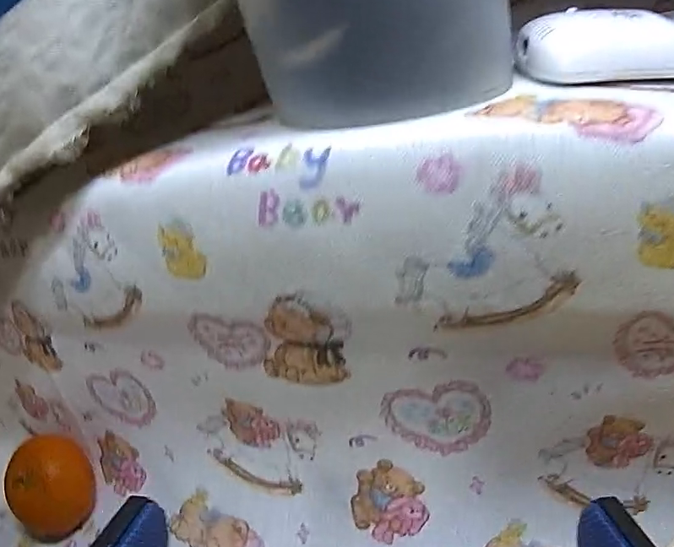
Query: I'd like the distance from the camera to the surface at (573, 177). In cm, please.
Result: 10.7 cm
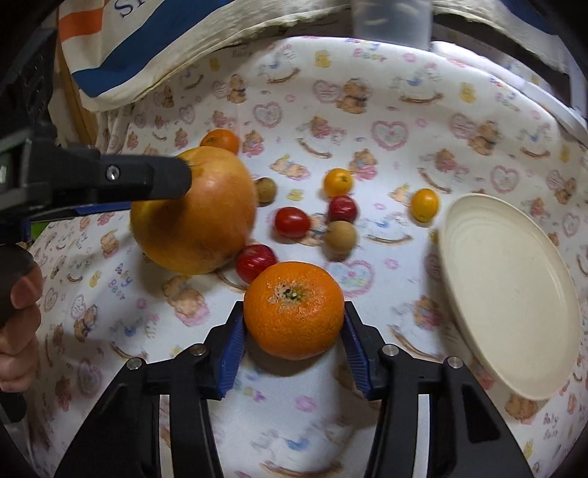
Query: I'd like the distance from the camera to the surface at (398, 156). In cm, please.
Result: 18.0 cm
